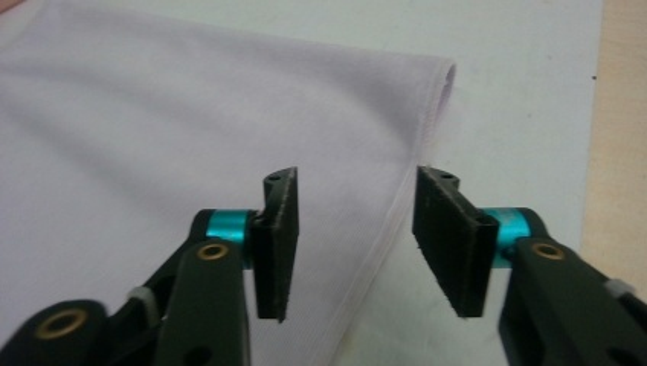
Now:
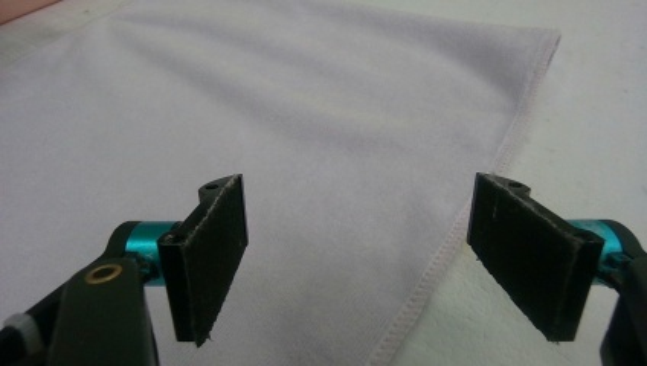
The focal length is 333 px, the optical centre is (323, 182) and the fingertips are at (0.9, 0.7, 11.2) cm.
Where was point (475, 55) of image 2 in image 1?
[370, 90]
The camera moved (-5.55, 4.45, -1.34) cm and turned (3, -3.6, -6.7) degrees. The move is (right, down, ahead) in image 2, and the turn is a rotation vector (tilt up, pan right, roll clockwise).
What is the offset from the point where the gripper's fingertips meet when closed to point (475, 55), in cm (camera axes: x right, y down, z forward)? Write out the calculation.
Same point in image 1: (370, 90)
Lens distortion: small
Corrected for the turn = (370, 90) rotated by (-3, 3.6, 6.7) degrees = (400, 115)
Parallax in x = 400 − 475 = -75 px
Pixels from centre = 400 − 323 = 77 px
Depth = (focal length × move right − pixels from centre × move ahead) ÷ parallax = (333 × (-5.55) − 77 × (-1.34)) ÷ (-75) = (-1848.15 − (-103.18)) ÷ (-75) = -1744.97 ÷ (-75) = 23.3 cm
Right of the camera ≈ 10.8 cm
Down from the camera ≈ -9.0 cm
From the fingertips = (right, down, depth) − fingertips = (10.8, -9.0, 23.3) − (0.9, 0.7, 11.2) = (9.9, -9.7, 12.1) cm
Would the fingertips close on that exact spot? no
